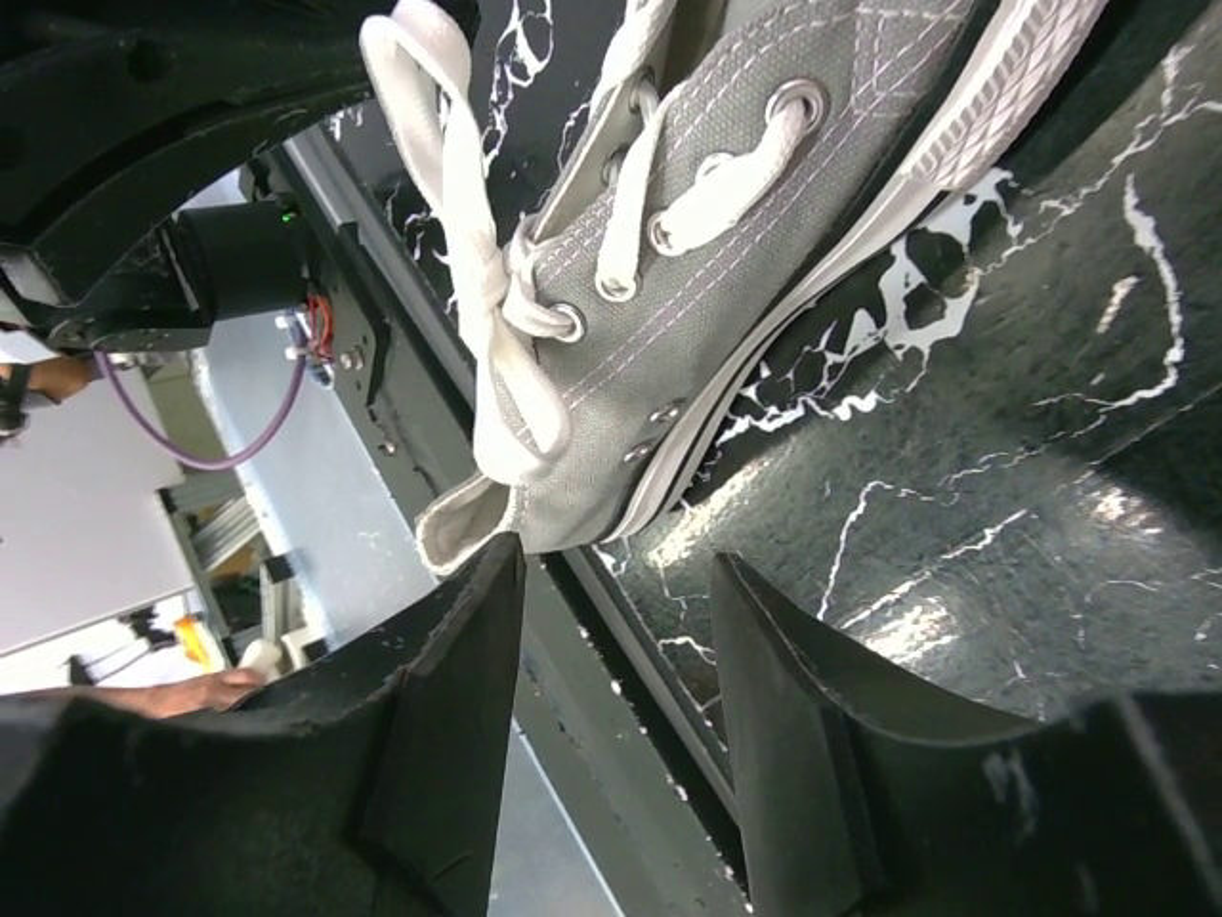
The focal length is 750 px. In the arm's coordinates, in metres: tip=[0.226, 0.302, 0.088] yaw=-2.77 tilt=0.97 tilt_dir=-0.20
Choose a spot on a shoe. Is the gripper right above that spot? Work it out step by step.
Shoe: at (718, 195)
Spot straight below the gripper: (845, 463)
Error right in the picture ≈ 0.008 m, ignoring height (the point only appears left of the landing spot because of the viewpoint)
Error up in the picture ≈ 0.069 m
Picture right, in the arm's axes = (cos(yaw), sin(yaw)) = (cos(-2.77), sin(-2.77)) = (-0.932, -0.363)
Picture up, in the arm's axes = (-sin(yaw), cos(yaw)) = (0.363, -0.932)
Move = error right * picture right + error up * picture up = 0.008 * (-0.932, -0.363) + 0.069 * (0.363, -0.932) = (0.018, -0.067) m
Goal = tip + move = (0.226, 0.302) + (0.018, -0.067) = (0.244, 0.235) m
Distance to move = sqrt(0.018^2 + (-0.067)^2) = 0.069 m
Lined up (within 0.02 m)? 0.069 >= 0.02, so no
